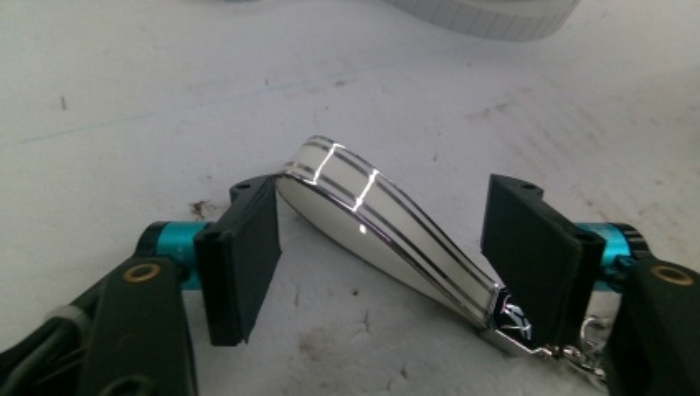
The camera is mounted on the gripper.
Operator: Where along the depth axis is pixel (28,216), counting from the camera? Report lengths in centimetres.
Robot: Maybe 9.5 cm.
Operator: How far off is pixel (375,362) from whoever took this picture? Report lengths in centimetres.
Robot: Depth: 9.7 cm.
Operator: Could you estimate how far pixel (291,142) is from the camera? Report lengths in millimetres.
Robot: Close to 128 mm.
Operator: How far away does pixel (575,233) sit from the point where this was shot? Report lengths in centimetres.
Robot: It's about 6.5 cm away.
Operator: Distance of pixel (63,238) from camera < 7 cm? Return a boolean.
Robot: False
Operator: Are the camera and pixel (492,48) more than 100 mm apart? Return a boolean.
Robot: True
